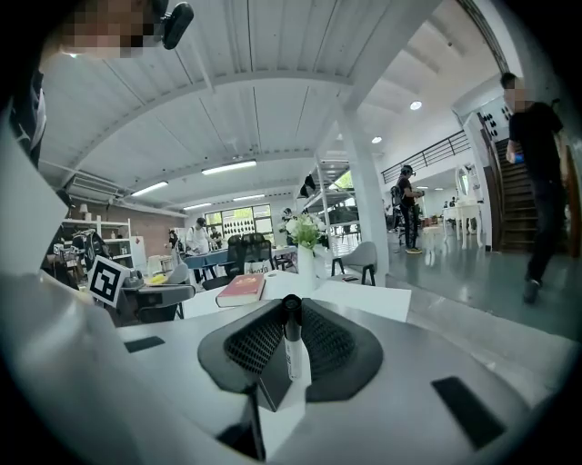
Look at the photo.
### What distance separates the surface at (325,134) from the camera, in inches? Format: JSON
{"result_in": 87.0}

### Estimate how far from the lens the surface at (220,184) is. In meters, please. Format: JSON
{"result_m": 4.053}

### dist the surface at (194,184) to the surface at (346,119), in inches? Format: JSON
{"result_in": 166.8}

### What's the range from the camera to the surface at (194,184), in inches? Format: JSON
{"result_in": 140.2}

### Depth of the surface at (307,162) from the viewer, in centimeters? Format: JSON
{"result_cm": 357.7}

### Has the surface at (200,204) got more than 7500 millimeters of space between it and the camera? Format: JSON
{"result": false}

